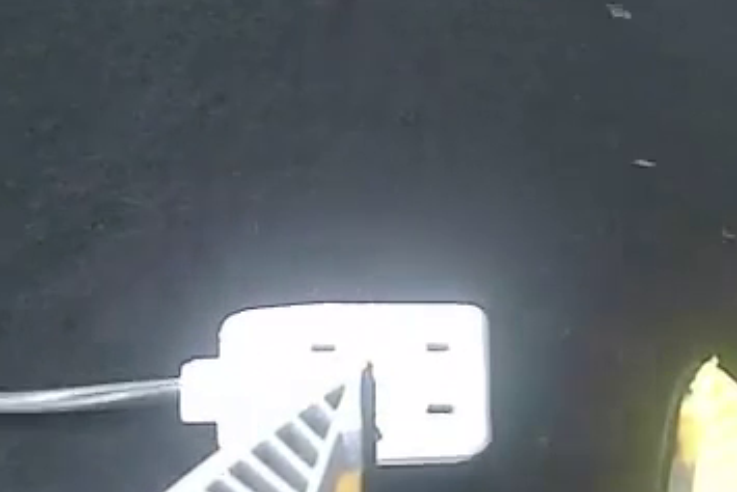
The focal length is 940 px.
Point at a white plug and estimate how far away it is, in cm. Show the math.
Location: (428, 349)
Edge pixels: (181, 384), (488, 384)
Size in pixels = 488 - 181 = 307 px
True size: about 6.0 cm
Distance = focal length * true size / size in pixels = 940 * 6.0 / 307 = 18.4 cm
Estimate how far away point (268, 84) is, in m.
0.220
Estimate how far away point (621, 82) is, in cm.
24.4
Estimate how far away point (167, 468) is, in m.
0.187
